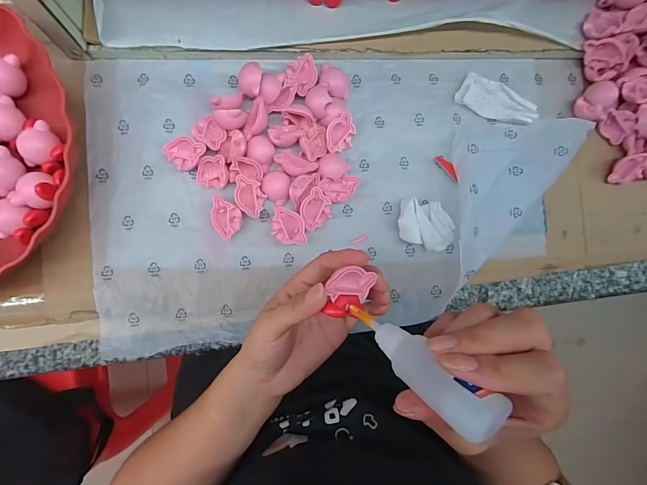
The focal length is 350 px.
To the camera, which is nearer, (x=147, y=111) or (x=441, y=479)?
(x=441, y=479)

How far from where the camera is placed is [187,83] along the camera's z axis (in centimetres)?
31.1

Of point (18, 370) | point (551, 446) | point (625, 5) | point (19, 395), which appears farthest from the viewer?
point (551, 446)

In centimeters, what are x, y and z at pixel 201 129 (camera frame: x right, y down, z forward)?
(-10.5, -9.8, 29.7)

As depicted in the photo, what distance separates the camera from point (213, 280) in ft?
0.99

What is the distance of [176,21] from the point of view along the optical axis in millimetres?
299

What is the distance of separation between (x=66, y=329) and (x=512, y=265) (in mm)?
414

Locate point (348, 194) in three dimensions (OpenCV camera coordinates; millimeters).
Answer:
(22, -43, 308)

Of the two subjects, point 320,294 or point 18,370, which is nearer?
point 320,294

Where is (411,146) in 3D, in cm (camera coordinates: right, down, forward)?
(8.4, -9.2, 33.2)

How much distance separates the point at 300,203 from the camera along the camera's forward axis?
305 mm

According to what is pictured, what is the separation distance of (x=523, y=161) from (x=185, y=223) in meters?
0.31

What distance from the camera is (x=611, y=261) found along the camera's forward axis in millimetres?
366

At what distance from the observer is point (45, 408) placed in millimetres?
486

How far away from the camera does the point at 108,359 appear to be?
293 millimetres

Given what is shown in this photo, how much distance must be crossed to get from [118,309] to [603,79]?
1.660ft

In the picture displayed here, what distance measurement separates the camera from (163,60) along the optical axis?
1.009 feet

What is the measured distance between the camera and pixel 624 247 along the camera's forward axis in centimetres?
36.4

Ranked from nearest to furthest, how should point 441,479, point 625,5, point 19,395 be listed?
point 441,479, point 625,5, point 19,395

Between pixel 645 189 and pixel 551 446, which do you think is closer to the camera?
pixel 645 189

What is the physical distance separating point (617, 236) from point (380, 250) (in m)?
0.25

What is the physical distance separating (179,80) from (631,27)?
422mm

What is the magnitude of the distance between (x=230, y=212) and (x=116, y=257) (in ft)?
0.35
